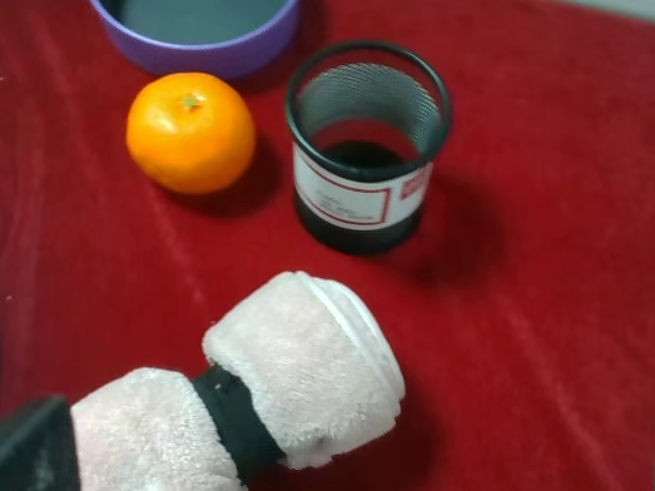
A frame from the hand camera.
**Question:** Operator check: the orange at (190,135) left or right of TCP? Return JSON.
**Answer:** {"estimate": "left"}

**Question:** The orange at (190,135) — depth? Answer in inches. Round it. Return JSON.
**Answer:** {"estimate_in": 17}

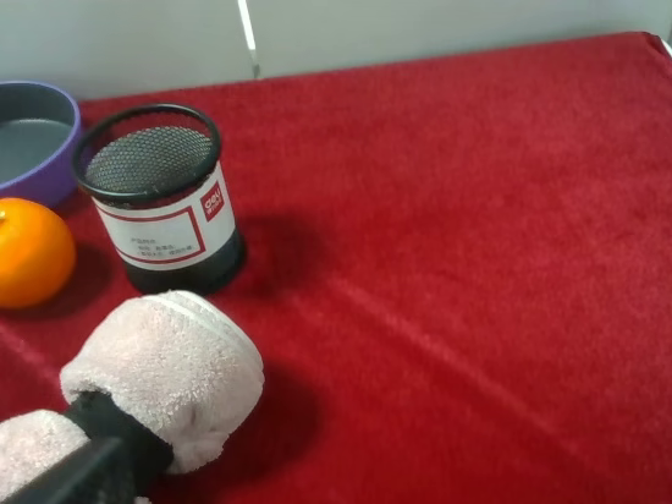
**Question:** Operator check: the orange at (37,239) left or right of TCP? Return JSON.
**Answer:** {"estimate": "left"}

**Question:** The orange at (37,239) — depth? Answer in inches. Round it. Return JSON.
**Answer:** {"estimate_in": 19}

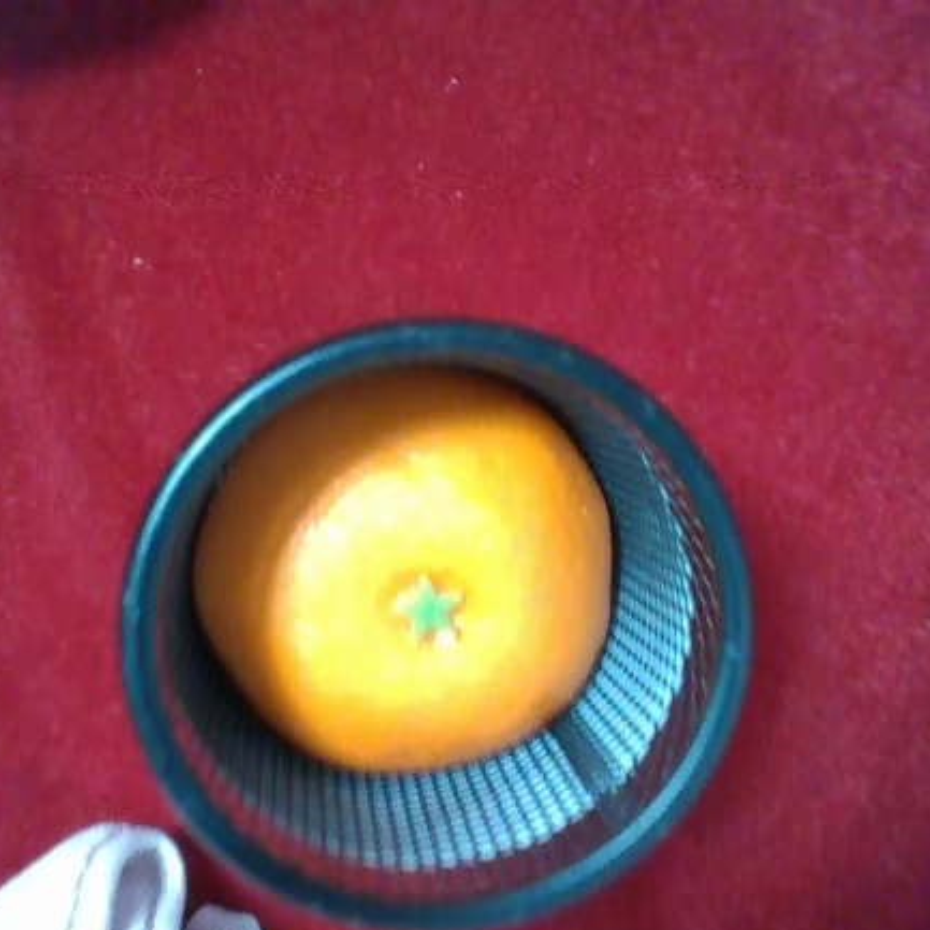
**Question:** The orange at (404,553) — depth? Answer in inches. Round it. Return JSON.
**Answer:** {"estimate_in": 8}

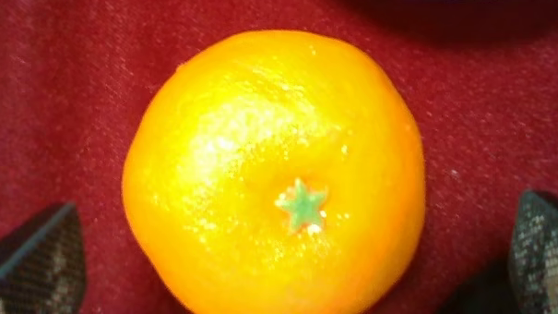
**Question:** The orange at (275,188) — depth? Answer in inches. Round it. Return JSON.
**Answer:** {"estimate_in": 5}

